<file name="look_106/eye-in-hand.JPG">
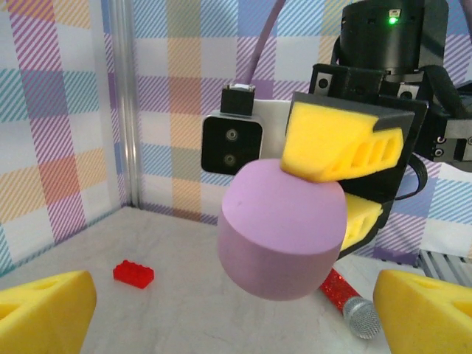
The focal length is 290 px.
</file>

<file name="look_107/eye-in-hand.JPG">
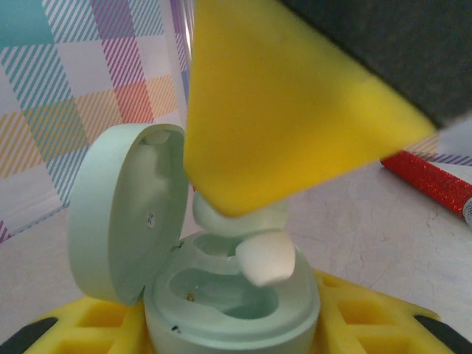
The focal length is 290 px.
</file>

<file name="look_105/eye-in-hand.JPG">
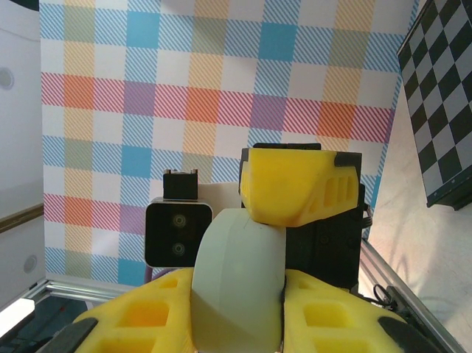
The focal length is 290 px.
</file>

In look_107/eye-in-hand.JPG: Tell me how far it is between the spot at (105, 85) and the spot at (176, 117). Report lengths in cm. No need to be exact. 22 cm.
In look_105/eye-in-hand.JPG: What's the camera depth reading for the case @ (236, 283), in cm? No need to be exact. 8 cm.
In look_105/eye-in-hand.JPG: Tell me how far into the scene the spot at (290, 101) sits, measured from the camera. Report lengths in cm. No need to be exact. 75 cm.
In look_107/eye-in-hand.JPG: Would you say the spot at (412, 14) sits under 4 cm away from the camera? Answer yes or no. Yes.
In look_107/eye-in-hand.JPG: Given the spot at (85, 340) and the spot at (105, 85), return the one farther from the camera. The spot at (105, 85).
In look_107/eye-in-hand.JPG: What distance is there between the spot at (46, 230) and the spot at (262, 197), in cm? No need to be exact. 49 cm.
